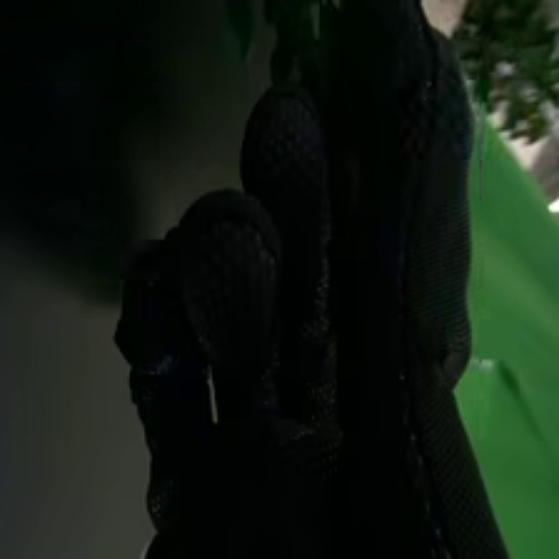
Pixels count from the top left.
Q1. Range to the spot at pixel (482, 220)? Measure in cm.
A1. 114.4cm

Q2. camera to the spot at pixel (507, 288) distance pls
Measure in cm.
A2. 110.5cm

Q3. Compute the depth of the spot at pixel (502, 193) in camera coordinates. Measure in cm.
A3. 112.2cm

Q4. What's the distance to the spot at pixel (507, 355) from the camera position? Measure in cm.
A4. 110.1cm

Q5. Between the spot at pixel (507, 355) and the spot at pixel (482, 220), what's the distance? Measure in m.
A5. 0.314m

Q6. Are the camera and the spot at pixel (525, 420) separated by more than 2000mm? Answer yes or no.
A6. no

